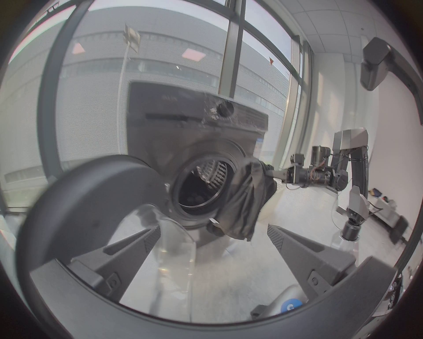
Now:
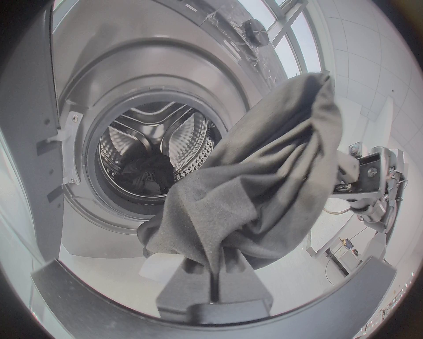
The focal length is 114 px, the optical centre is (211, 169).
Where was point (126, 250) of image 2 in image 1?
[194, 243]
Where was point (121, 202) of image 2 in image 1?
[189, 212]
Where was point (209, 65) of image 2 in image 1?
[211, 141]
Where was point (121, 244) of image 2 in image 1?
[192, 239]
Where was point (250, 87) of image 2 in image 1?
[233, 136]
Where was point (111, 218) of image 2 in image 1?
[187, 223]
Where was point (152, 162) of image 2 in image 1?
[191, 184]
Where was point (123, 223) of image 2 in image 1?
[193, 224]
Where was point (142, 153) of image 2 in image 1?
[182, 181]
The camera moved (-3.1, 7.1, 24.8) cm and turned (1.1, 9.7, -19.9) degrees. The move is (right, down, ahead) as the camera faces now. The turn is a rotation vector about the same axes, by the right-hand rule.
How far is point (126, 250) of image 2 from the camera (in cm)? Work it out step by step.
In image 1: (194, 243)
Lens distortion: too large to triangulate
Estimated depth ≈ 29.5 cm
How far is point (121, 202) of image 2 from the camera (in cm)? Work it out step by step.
In image 1: (189, 212)
Lens distortion: too large to triangulate
Estimated depth ≈ 23.4 cm
